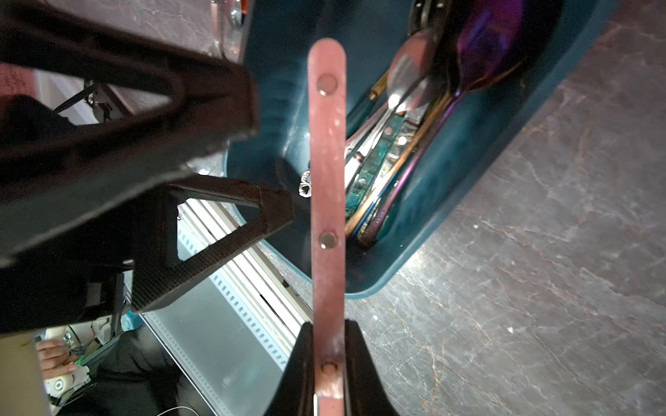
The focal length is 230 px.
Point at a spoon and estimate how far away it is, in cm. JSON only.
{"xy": [327, 161], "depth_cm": 7.4}
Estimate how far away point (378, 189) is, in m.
0.199
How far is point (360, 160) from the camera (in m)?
0.194
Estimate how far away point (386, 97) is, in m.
0.180
